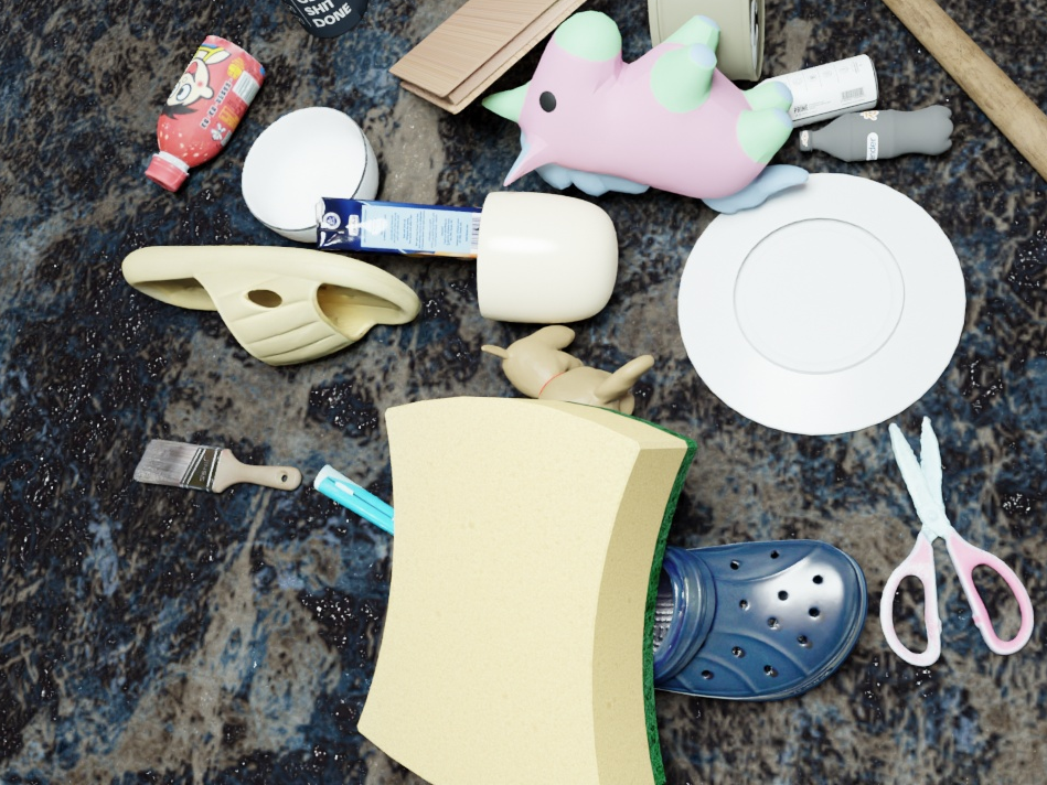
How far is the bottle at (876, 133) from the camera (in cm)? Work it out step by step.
Edges: (798, 141), (953, 128)
True span ~ 11.7 cm
Apparent span = sqrt((953 - 798)**2 + (141 - 128)**2) = 156 px
Focal length ~ 1010 px
Depth = focal length * true span / apparent span = 1010 * 11.7 / 156 = 75.8 cm
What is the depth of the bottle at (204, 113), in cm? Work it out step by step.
Edges: (241, 47), (158, 184)
True span ~ 14.4 cm
Apparent span = sqrt((241 - 158)**2 + (184 - 47)**2) = 160 px
Depth = focal length * true span / apparent span = 1010 * 14.4 / 160 = 90.9 cm
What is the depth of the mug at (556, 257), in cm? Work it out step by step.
Edges: (476, 257), (618, 257)
True span ~ 10.9 cm
Apparent span = 618 - 476 = 142 px
Depth = focal length * true span / apparent span = 1010 * 10.9 / 142 = 77.5 cm
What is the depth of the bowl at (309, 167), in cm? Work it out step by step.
Edges: (250, 212), (361, 129)
True span ~ 11.7 cm
Apparent span = sqrt((361 - 250)**2 + (212 - 129)**2) = 139 px
Depth = focal length * true span / apparent span = 1010 * 11.7 / 139 = 85.0 cm
